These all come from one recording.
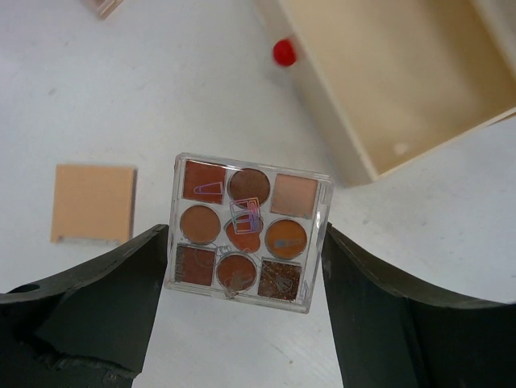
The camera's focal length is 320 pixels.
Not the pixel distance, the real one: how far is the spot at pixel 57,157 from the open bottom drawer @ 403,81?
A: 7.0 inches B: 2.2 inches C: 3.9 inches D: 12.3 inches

D

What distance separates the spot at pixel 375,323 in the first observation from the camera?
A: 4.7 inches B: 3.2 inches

B

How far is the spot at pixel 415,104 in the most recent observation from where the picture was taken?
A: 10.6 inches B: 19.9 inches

A

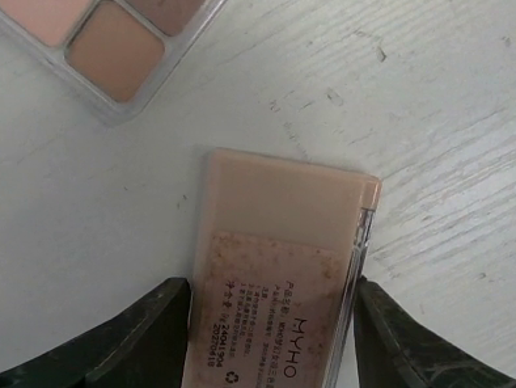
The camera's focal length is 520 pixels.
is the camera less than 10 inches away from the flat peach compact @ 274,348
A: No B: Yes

B

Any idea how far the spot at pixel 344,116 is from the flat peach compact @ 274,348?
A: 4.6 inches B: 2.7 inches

B

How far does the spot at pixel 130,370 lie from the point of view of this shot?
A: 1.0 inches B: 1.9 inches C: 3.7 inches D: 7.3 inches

C

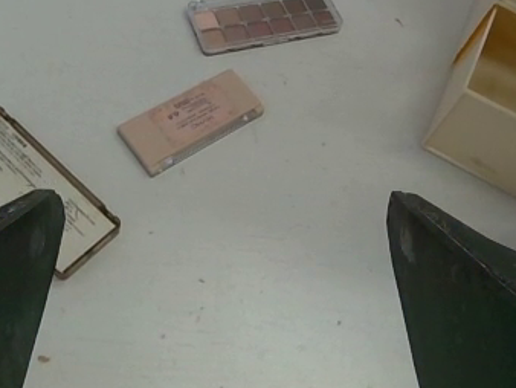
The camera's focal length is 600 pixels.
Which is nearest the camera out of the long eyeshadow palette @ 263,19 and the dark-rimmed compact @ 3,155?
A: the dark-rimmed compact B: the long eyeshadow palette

A

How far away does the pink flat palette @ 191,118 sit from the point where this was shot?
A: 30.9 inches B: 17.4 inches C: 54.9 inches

B

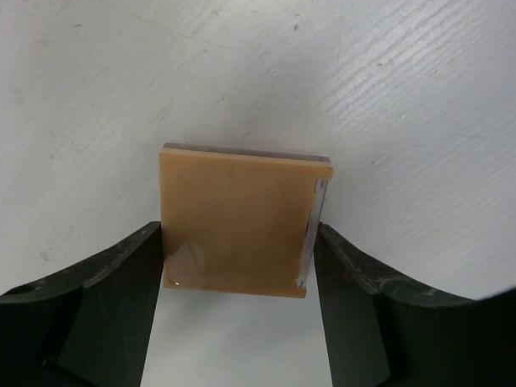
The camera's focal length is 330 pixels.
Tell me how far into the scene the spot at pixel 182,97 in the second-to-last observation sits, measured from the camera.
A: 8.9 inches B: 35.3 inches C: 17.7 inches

C

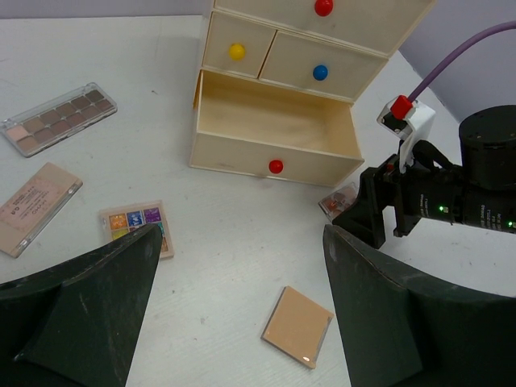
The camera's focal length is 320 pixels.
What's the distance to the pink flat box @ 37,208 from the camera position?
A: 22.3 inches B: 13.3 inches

B

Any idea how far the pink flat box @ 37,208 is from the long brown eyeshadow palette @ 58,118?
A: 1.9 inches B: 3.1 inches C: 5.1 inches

C

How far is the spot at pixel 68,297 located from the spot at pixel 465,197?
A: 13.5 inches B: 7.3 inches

A

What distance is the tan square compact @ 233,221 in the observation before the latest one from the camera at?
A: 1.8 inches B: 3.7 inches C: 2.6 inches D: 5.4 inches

D

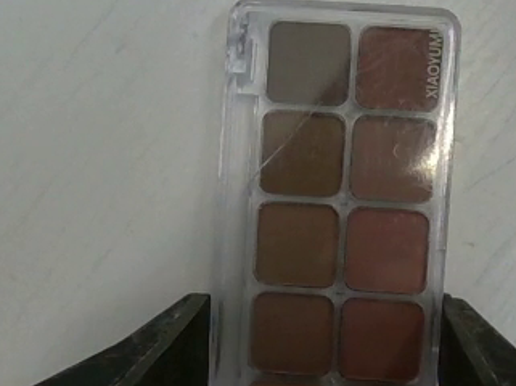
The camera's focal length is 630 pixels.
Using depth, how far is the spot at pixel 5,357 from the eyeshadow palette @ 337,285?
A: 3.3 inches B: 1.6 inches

A

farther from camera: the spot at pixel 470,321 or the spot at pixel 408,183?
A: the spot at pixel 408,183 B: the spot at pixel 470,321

A

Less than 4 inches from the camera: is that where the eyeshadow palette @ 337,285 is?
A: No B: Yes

A

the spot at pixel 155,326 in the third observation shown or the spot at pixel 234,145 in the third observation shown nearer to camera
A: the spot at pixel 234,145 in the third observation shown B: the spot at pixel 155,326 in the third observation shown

B

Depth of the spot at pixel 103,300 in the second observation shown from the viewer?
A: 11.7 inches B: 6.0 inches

B

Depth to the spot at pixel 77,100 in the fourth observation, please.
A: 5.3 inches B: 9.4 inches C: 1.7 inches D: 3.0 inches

A

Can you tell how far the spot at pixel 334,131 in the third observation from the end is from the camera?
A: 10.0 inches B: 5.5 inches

B

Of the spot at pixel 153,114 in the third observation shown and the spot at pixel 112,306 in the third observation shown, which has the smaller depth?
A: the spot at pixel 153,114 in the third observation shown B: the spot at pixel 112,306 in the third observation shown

B

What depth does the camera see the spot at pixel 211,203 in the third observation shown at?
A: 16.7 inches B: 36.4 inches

A

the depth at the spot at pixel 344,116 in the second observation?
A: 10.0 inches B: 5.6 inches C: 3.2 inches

B

